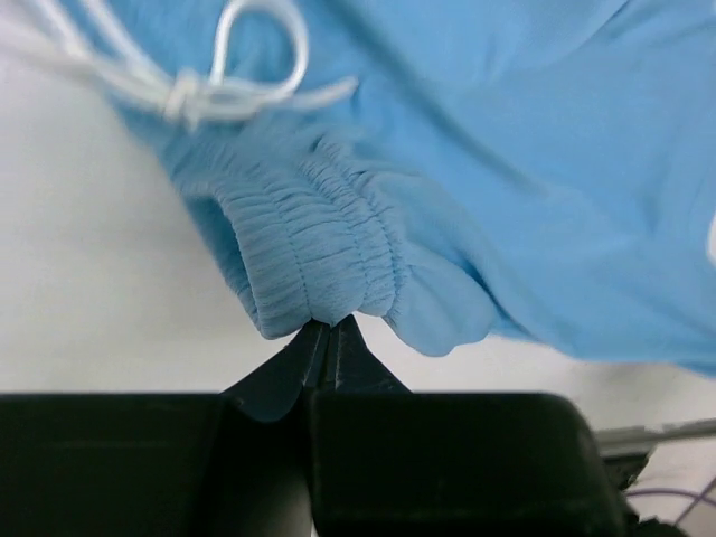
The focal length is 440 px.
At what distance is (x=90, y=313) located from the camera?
0.27m

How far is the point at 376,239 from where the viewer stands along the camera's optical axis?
0.17 m

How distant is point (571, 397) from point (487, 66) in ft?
1.21

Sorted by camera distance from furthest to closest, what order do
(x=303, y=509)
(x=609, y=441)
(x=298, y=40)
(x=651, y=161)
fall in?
1. (x=609, y=441)
2. (x=651, y=161)
3. (x=298, y=40)
4. (x=303, y=509)

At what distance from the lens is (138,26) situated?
0.653ft

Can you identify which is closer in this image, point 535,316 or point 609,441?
point 535,316

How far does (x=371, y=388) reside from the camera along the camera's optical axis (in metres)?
0.08

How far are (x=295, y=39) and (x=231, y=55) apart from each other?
0.109 ft

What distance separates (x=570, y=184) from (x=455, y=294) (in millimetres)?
133

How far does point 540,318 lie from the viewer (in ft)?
1.13

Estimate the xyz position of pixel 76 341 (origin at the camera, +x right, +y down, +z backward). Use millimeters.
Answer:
(-173, 44, -276)

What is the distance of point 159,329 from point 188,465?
0.28 meters

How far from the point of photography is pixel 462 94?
0.25m

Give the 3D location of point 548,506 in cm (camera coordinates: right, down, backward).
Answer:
(1.3, 1.6, -2.9)

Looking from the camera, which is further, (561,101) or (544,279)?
(544,279)

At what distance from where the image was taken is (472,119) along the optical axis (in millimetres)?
262

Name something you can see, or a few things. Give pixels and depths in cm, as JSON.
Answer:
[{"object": "gathered elastic waistband", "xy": [320, 252], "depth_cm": 15.4}, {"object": "knotted white drawstring", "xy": [224, 77], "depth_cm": 22.0}]

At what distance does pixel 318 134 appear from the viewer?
0.760ft
